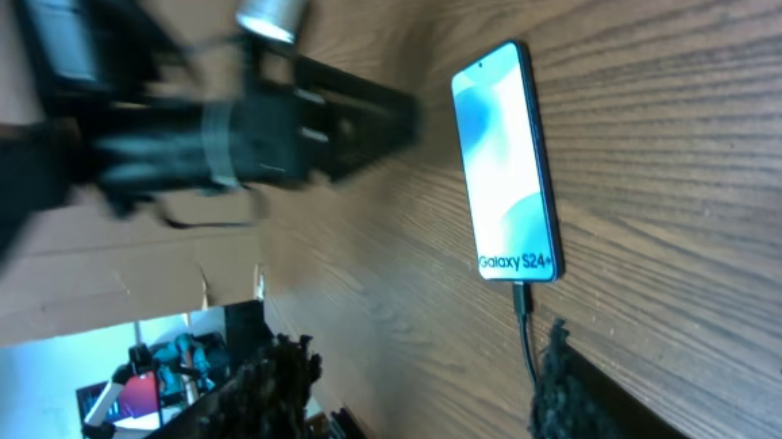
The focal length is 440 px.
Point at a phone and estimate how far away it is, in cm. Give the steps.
Pixel: (517, 241)
Edges: (488, 53), (523, 280)
Span in pixels = √((523 - 488)² + (280 - 53)²) = 230 px
Actual span ≈ 15.5 cm
Distance = focal length × actual span / span in pixels = 440 × 15.5 / 230 = 29.7 cm
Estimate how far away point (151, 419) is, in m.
2.04
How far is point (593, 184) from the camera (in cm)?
25.3
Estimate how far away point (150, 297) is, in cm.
78.2
